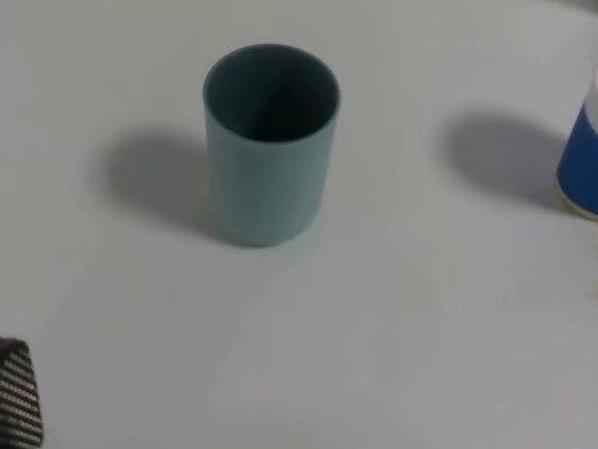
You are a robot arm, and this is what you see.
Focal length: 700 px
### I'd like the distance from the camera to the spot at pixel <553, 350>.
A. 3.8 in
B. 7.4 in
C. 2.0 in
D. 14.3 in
D.

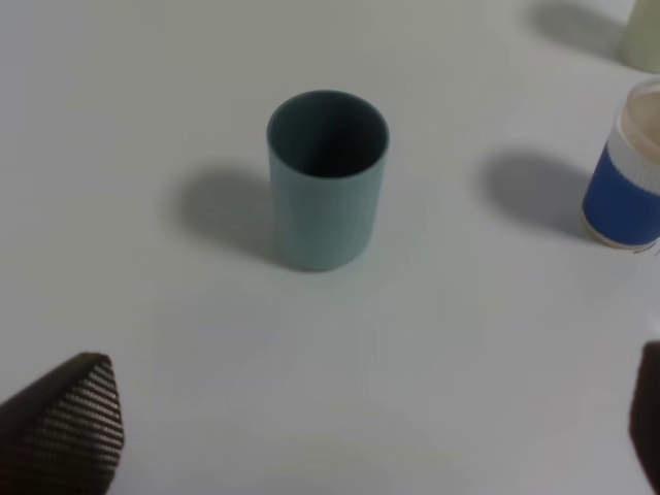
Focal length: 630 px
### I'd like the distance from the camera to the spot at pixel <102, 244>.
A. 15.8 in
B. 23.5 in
A.

